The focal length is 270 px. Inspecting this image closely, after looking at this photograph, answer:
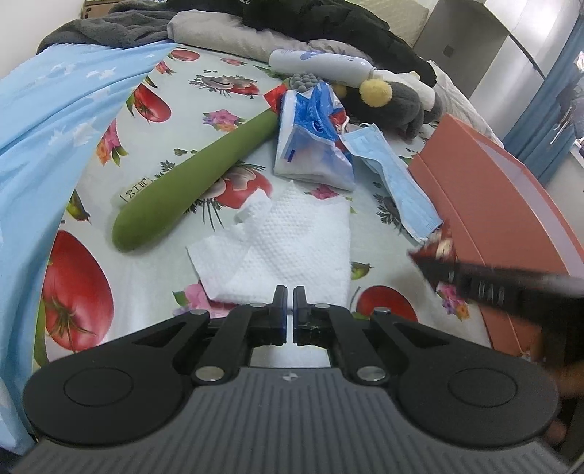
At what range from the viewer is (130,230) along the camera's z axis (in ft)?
0.563

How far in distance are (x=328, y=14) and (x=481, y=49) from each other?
180.0 cm

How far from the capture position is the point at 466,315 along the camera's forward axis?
9.96 inches

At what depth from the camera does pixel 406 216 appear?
32.6 cm

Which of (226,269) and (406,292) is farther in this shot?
(406,292)

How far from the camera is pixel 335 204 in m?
0.283

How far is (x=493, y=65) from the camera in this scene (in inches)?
52.55

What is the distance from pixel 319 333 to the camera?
97 millimetres

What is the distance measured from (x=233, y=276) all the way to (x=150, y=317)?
6.9 centimetres

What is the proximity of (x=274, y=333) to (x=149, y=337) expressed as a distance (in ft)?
0.141

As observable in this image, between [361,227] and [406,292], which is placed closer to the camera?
[406,292]

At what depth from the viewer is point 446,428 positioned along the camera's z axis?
0.036m

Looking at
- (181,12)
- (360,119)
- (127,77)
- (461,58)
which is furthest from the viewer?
(461,58)

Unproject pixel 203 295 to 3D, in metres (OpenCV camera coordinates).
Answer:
(-0.063, 0.046, 0.184)

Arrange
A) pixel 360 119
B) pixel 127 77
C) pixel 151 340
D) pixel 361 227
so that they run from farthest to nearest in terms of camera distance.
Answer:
pixel 360 119 → pixel 127 77 → pixel 361 227 → pixel 151 340

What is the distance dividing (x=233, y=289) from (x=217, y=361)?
13.1 cm

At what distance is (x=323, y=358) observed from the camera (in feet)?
0.590

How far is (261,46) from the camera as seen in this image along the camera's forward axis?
537mm

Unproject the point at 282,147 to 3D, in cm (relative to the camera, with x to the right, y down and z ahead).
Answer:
(-1.1, -9.3, 29.4)

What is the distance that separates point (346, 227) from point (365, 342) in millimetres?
194

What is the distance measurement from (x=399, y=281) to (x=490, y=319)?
0.453 feet

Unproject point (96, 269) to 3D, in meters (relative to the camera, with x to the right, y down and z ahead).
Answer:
(-0.129, 0.026, 0.146)

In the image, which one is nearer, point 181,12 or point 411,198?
point 411,198
